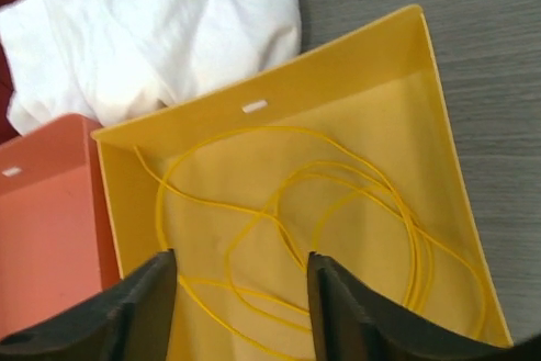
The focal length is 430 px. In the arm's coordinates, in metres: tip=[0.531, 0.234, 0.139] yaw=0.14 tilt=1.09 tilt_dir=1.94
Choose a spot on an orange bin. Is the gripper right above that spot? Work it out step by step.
Orange bin: at (7, 244)
Going straight down, the gripper lands at: (323, 273)
Error right in the image: about -0.263 m
Error up in the image: about 0.025 m
Image right, in the arm's axes = (cos(yaw), sin(yaw)) = (cos(0.14), sin(0.14)) = (0.990, 0.140)
Image up, in the arm's axes = (-sin(yaw), cos(yaw)) = (-0.140, 0.990)
Move = error right * image right + error up * image up = -0.263 * (0.990, 0.140) + 0.025 * (-0.140, 0.990) = (-0.264, -0.012) m
New position = tip + move = (0.531, 0.234) + (-0.264, -0.012) = (0.267, 0.222) m
Length of the move = sqrt((-0.264)^2 + (-0.012)^2) = 0.264 m
Lined up (within 0.02 m)? 0.264 >= 0.02, so no
